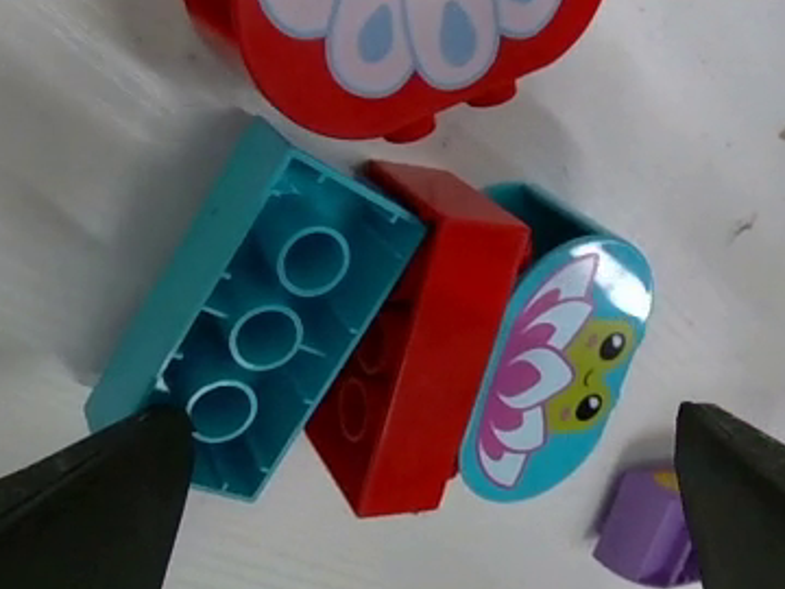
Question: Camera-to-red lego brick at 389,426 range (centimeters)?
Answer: 16 cm.

